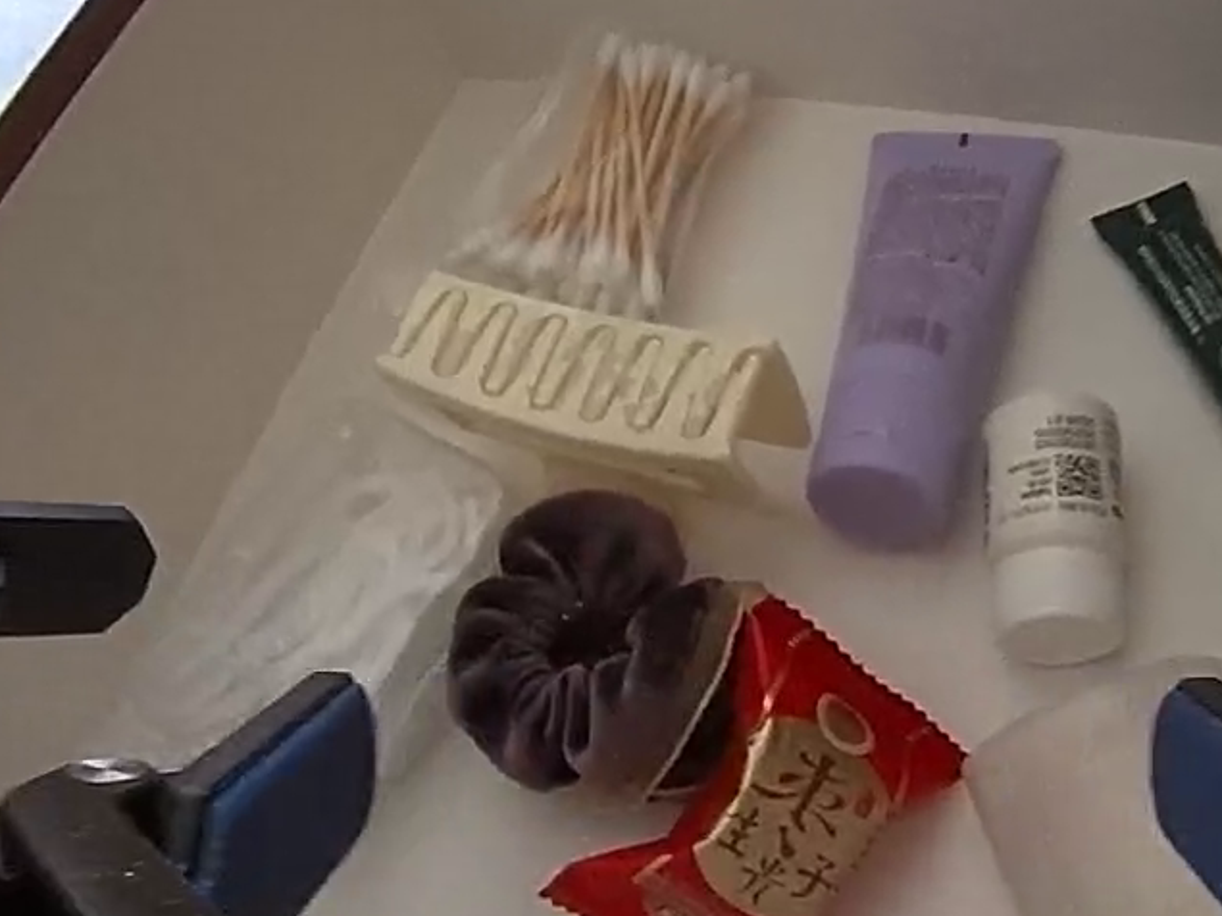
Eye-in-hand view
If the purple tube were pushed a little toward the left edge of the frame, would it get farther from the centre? no
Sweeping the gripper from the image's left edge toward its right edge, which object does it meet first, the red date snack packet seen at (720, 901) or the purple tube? the red date snack packet
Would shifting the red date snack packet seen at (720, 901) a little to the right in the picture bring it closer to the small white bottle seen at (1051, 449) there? yes
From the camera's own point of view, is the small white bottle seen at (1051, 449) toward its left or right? right
